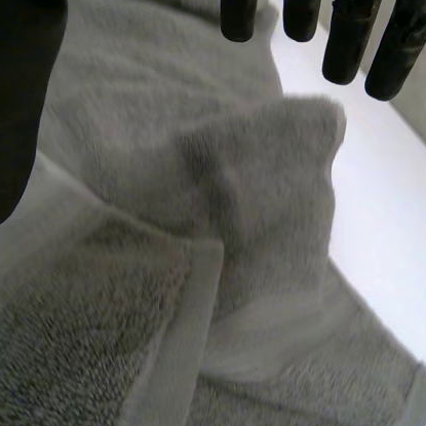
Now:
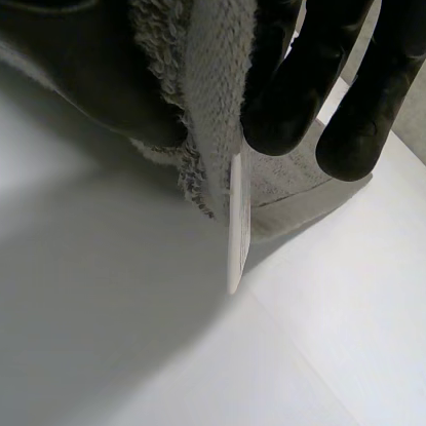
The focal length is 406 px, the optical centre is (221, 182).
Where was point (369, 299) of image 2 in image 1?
out of view
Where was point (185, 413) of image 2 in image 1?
out of view
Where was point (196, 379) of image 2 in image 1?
out of view
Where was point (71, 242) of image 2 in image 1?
out of view
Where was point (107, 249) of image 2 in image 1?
out of view
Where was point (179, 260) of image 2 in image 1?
out of view
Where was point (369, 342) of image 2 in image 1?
out of view
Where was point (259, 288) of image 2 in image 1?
out of view
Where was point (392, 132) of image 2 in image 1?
out of view
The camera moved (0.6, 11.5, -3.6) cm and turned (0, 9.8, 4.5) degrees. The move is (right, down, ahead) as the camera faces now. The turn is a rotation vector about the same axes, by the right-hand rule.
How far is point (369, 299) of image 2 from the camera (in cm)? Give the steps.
In image 1: out of view, so can't triangulate
Estimated depth ~ 26.1 cm
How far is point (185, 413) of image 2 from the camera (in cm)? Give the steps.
In image 1: out of view, so can't triangulate
Estimated depth ~ 13.9 cm
